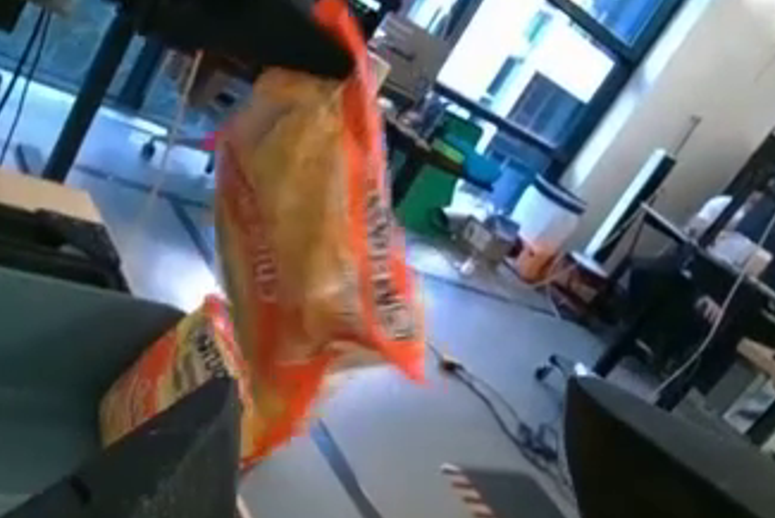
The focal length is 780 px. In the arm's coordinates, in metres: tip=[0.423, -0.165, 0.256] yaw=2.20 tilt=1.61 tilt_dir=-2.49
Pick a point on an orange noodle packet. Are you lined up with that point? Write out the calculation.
Orange noodle packet: pixel (311, 237)
Going straight down, the gripper lands: below the picture
Gap right in the picture ≈ -0.009 m
Gap up in the picture ≈ 0.166 m
Picture right, in the arm's axes = (cos(yaw), sin(yaw)) = (cos(2.20), sin(2.20)) = (-0.589, 0.808)
Picture up, in the arm's axes = (-sin(yaw), cos(yaw)) = (-0.808, -0.589)
Move = gap right · picture right + gap up · picture up = -0.009 · (-0.589, 0.808) + 0.166 · (-0.808, -0.589) = (-0.129, -0.105) m
Target = tip + move = (0.423, -0.165) + (-0.129, -0.105) = (0.294, -0.270) m
Distance to move = √((-0.129)² + (-0.105)²) = 0.166 m
Lined up (within 0.02 m)? 0.166 ≥ 0.02, so no
